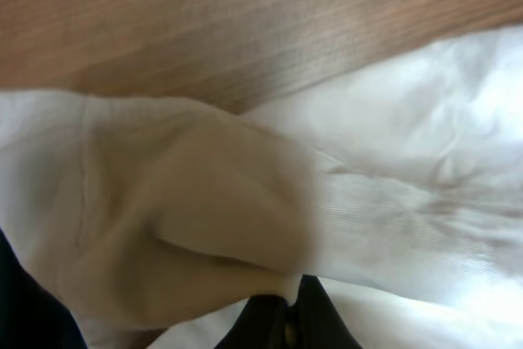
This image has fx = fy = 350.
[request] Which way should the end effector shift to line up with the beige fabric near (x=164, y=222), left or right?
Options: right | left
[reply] left
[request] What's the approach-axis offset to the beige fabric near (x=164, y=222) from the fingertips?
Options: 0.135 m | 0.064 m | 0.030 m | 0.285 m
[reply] 0.064 m
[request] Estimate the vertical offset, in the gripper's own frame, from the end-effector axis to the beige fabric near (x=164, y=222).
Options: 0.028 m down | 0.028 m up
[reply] 0.028 m down
